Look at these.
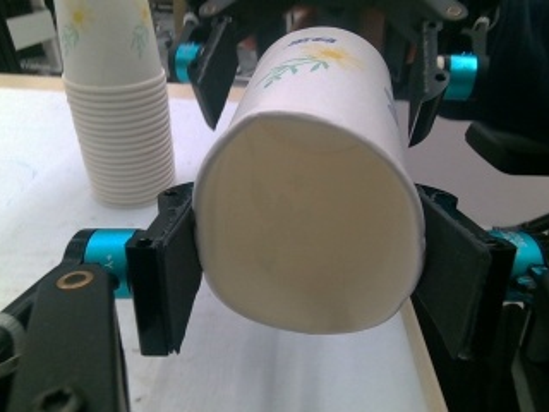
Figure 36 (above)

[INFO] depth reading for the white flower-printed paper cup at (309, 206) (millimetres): 84
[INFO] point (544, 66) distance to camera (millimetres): 234
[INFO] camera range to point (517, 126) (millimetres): 269
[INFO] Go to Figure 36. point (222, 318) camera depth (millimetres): 223
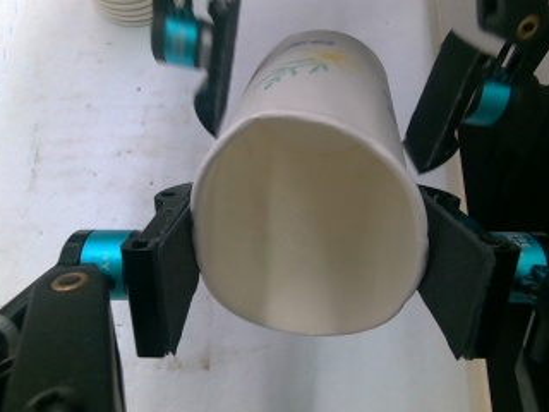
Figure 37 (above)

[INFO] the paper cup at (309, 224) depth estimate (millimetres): 99
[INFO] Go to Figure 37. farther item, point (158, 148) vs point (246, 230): point (158, 148)
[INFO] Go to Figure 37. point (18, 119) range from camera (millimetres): 249
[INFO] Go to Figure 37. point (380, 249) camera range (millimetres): 93
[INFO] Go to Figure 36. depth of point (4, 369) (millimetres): 61
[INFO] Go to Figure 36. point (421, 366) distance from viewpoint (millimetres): 204
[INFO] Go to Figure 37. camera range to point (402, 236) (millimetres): 89
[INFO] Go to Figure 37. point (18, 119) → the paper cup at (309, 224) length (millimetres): 245
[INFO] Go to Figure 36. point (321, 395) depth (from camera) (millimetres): 189
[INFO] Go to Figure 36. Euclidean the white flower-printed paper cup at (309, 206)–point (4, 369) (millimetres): 64
